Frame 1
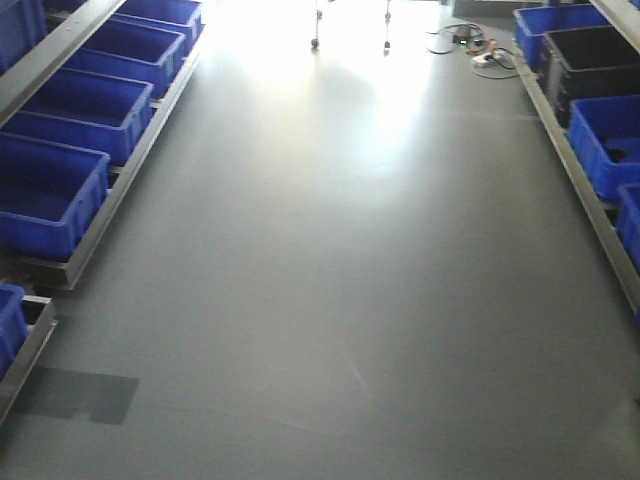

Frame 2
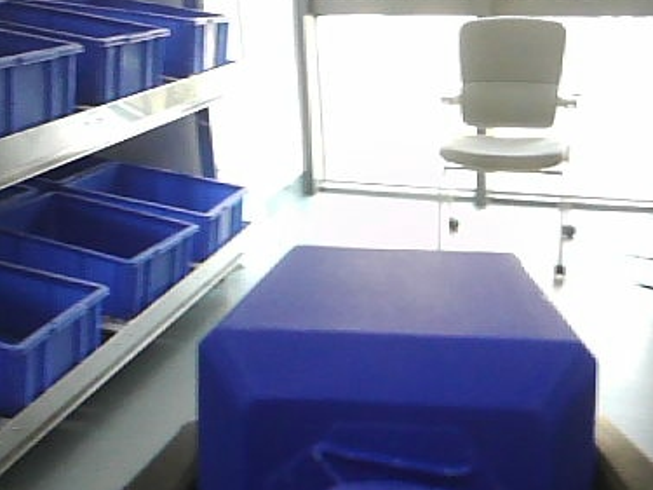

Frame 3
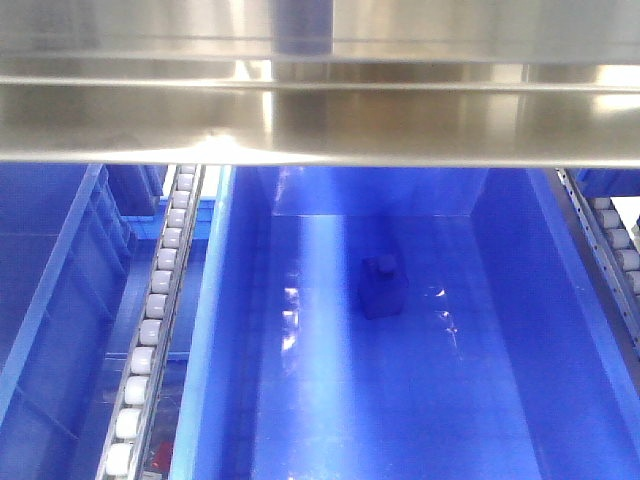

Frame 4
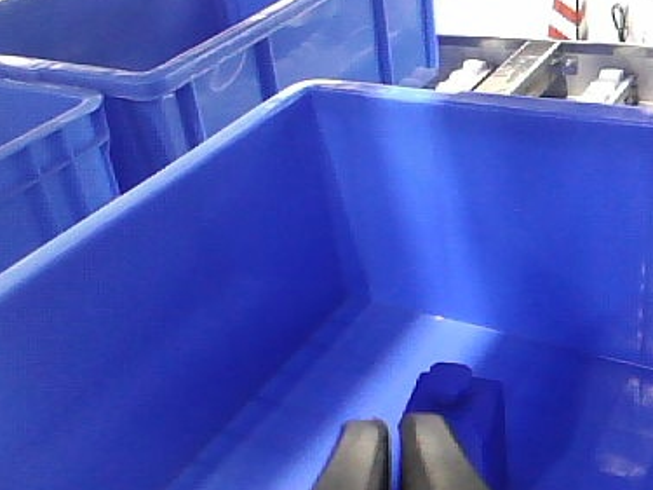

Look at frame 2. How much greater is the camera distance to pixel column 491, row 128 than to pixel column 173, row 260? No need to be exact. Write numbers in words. ninety-four centimetres
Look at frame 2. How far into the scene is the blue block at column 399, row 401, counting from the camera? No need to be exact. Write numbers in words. nine centimetres
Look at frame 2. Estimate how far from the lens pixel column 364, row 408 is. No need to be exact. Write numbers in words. nine centimetres
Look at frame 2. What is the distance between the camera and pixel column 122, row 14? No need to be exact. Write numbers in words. two hundred forty-six centimetres
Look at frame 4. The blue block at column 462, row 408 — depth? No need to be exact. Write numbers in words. forty-two centimetres
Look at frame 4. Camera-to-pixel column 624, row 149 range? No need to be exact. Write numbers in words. forty-seven centimetres
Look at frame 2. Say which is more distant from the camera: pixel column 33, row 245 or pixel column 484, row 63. pixel column 484, row 63
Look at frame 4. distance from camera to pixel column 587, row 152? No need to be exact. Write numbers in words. forty-eight centimetres
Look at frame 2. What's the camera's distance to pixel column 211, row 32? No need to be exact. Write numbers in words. two hundred fifty-five centimetres
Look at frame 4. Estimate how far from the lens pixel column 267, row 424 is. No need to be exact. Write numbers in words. fifty-four centimetres
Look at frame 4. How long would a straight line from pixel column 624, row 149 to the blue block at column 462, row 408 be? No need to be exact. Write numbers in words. seventeen centimetres
